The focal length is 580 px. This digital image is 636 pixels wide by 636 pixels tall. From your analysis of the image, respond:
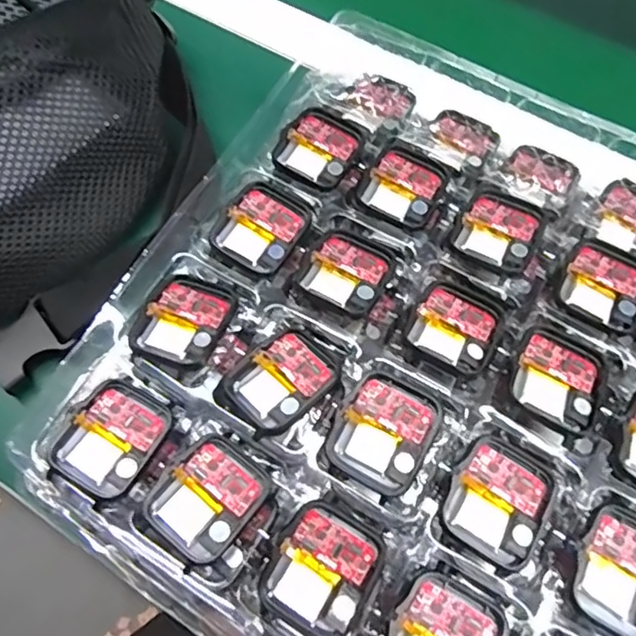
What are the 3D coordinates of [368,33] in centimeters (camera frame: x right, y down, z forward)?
(2.8, -16.0, 32.2)

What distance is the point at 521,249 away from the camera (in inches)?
10.58

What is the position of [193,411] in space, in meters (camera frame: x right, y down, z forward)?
(-0.051, 0.038, 0.241)

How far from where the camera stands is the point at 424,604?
21.8cm

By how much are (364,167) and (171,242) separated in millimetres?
102

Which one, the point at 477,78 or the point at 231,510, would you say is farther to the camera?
the point at 477,78

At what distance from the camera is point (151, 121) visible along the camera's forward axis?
310 millimetres

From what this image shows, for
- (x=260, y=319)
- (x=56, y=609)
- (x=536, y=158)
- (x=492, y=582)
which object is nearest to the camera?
(x=492, y=582)

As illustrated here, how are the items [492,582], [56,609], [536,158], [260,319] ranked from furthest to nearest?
[56,609] > [536,158] > [260,319] > [492,582]

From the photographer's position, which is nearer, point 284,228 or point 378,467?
point 378,467

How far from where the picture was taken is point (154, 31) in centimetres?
33.7

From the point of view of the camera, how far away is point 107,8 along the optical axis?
1.011ft

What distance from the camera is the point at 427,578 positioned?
220 millimetres

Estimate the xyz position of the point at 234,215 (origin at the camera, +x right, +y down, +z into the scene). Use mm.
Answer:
(-40, -49, 276)

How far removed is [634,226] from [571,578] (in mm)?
174

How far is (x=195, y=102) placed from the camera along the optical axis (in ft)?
1.079

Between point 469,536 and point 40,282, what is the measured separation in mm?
239

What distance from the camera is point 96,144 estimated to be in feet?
0.966

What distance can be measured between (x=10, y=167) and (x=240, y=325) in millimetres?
132

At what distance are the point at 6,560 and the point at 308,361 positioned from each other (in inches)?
36.33

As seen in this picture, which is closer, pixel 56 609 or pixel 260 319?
pixel 260 319

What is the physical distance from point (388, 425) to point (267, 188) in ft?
0.418

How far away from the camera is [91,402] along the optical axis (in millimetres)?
242
